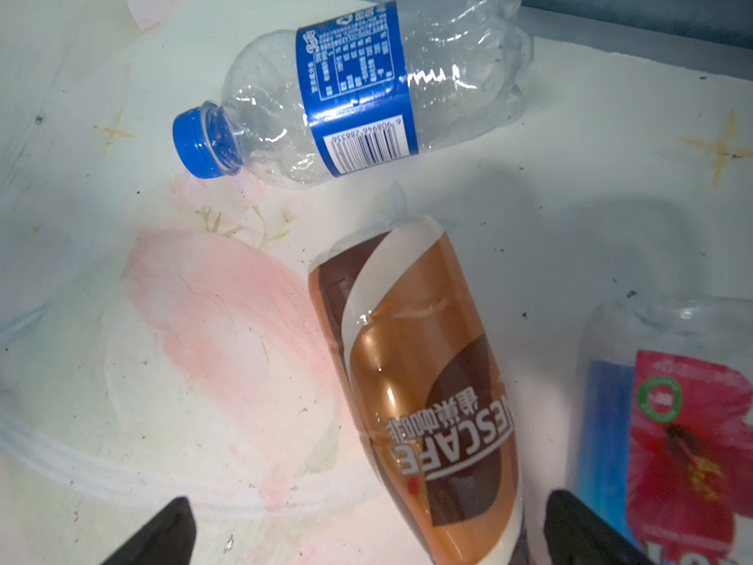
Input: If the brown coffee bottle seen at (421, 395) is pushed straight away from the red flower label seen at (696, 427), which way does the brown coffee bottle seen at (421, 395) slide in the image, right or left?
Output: left
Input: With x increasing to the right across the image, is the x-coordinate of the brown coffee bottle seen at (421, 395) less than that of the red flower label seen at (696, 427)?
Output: yes
